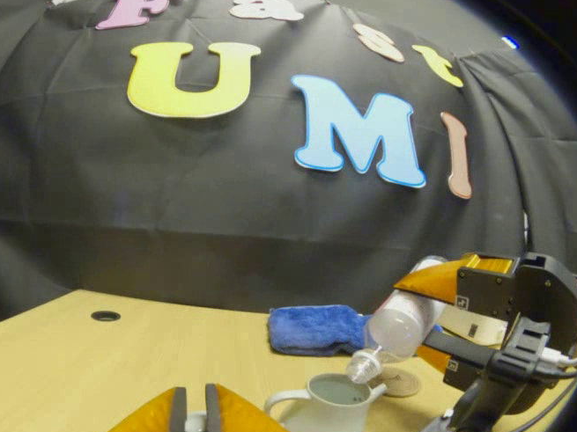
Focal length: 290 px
Check which of point (109, 300) and point (321, 371) is farther from the camera.

point (109, 300)

What's the range from the camera to point (77, 366)? Measure in meters. Just the number.

0.213

Please tell me the depth of point (9, 288) as seen from the camera. Measure in meters. Just the number.

0.407

How far from the camera would you say point (72, 223) is? Measure in meters. Just the number.

0.491

What distance is point (299, 132) from the camera at? Measure in meters. Just the number.

0.675

In this picture, how far from the camera is point (247, 337)? Measure in meters. Just the number.

0.455

What's the length of the vector from point (72, 223) to point (299, 132)? Measure in meters. Just the number.

0.589

